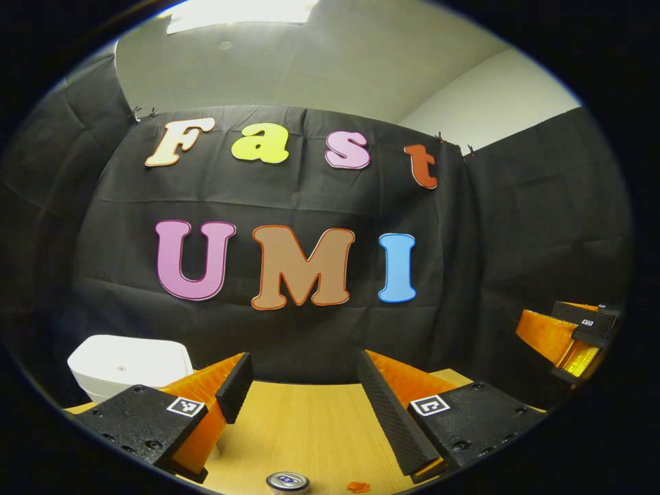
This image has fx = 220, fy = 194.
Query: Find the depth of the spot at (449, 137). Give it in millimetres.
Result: 1000 mm.
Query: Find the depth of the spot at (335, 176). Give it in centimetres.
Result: 75.7 cm.
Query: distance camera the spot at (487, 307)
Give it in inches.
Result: 23.5 in.
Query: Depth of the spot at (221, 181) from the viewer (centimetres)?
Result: 66.4 cm.
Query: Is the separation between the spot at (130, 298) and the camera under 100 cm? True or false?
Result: True.
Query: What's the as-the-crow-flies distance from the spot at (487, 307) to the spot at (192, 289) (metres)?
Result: 1.014 m.
